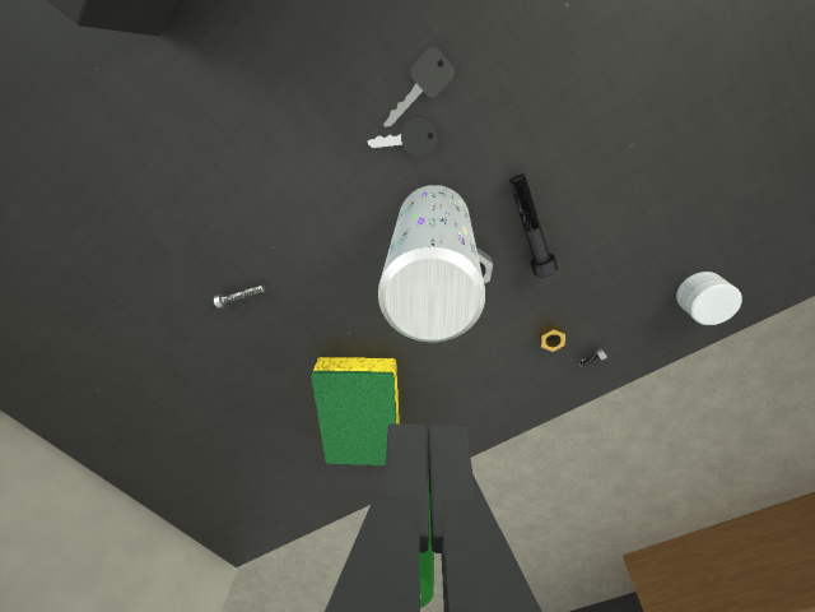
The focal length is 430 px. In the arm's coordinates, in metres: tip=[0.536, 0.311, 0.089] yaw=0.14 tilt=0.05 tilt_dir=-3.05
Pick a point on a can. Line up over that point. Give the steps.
Can: pixel (432, 268)
Where the gripper would land: (431, 292)
Gap right in the image: about 0.000 m
Gap up in the image: about 0.012 m
Image right, in the arm's axes = (cos(yaw), sin(yaw)) = (cos(0.14), sin(0.14)) = (0.990, 0.140)
Image up, in the arm's axes = (-sin(yaw), cos(yaw)) = (-0.140, 0.990)
Move = gap right * image right + gap up * image up = 0.000 * (0.990, 0.140) + 0.012 * (-0.140, 0.990) = (-0.002, 0.012) m
Target = tip + move = (0.536, 0.311) + (-0.002, 0.012) = (0.534, 0.323) m
Length of the move = sqrt((-0.002)^2 + 0.012^2) = 0.012 m
Lined up already (within 0.02 m)? 0.012 < 0.02, so yes
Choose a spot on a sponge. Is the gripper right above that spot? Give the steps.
Sponge: pixel (355, 407)
Where the gripper would land: (431, 292)
Gap right in the image: about -0.060 m
Gap up in the image: about -0.174 m
Image right, in the arm's axes = (cos(yaw), sin(yaw)) = (cos(0.14), sin(0.14)) = (0.990, 0.140)
Image up, in the arm's axes = (-sin(yaw), cos(yaw)) = (-0.140, 0.990)
Move = gap right * image right + gap up * image up = -0.060 * (0.990, 0.140) + (-0.174) * (-0.140, 0.990) = (-0.035, -0.181) m
Target = tip + move = (0.536, 0.311) + (-0.035, -0.181) = (0.501, 0.130) m
Length of the move = sqrt((-0.035)^2 + (-0.181)^2) = 0.184 m
Lined up (within 0.02 m)? 0.184 >= 0.02, so no
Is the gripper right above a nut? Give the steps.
Nut: pixel (552, 343)
Where the gripper would land: (431, 292)
Gap right in the image: about 0.107 m
Gap up in the image: about -0.108 m
Image right, in the arm's axes = (cos(yaw), sin(yaw)) = (cos(0.14), sin(0.14)) = (0.990, 0.140)
Image up, in the arm's axes = (-sin(yaw), cos(yaw)) = (-0.140, 0.990)
Move = gap right * image right + gap up * image up = 0.107 * (0.990, 0.140) + (-0.108) * (-0.140, 0.990) = (0.121, -0.092) m
Target = tip + move = (0.536, 0.311) + (0.121, -0.092) = (0.657, 0.219) m
Length of the move = sqrt(0.121^2 + (-0.092)^2) = 0.152 m
Lined up (within 0.02 m)? 0.152 >= 0.02, so no
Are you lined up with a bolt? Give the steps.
Bolt: pixel (532, 228)
Where the gripper would land: (431, 292)
Gap right in the image: about 0.072 m
Gap up in the image: about -0.004 m
Image right, in the arm's axes = (cos(yaw), sin(yaw)) = (cos(0.14), sin(0.14)) = (0.990, 0.140)
Image up, in the arm's axes = (-sin(yaw), cos(yaw)) = (-0.140, 0.990)
Move = gap right * image right + gap up * image up = 0.072 * (0.990, 0.140) + (-0.004) * (-0.140, 0.990) = (0.072, 0.006) m
Target = tip + move = (0.536, 0.311) + (0.072, 0.006) = (0.608, 0.317) m
Length of the move = sqrt(0.072^2 + 0.006^2) = 0.072 m
Lined up (within 0.02 m)? 0.072 >= 0.02, so no
